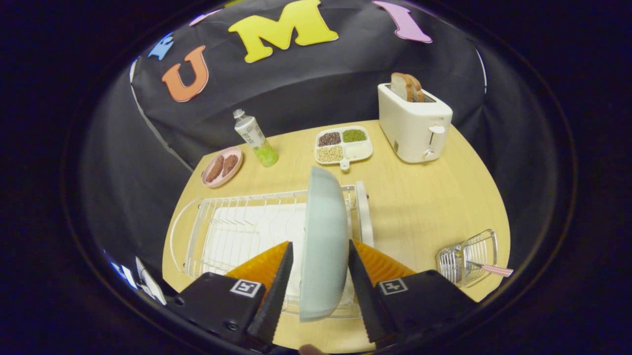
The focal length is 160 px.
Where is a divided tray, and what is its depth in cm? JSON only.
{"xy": [343, 144], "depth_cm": 43.6}
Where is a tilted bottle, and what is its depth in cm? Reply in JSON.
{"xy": [255, 137], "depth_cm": 36.7}
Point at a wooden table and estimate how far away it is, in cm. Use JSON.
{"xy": [424, 196], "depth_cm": 29.5}
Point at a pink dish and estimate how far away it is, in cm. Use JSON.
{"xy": [222, 166], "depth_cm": 50.8}
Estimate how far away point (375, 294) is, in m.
0.06
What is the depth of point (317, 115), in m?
0.52
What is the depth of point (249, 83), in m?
0.40
